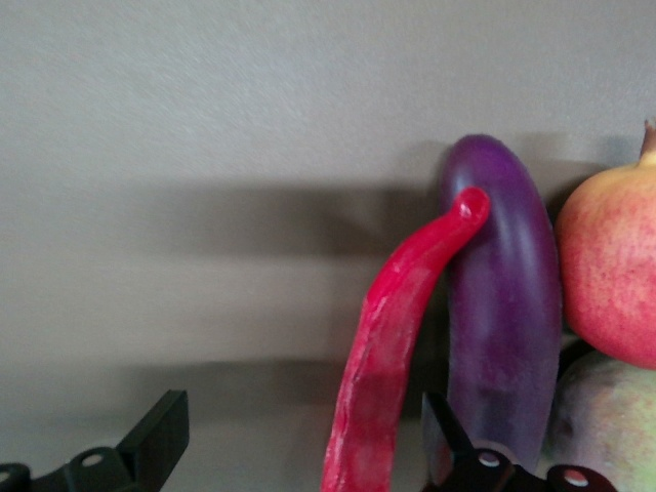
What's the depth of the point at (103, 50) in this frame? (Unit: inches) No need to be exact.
6
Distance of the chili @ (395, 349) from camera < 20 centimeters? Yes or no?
Yes
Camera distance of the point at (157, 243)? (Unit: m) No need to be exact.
0.16
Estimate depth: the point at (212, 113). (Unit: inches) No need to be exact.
6
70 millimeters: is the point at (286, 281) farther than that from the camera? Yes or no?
Yes
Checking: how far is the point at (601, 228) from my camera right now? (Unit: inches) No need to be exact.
5
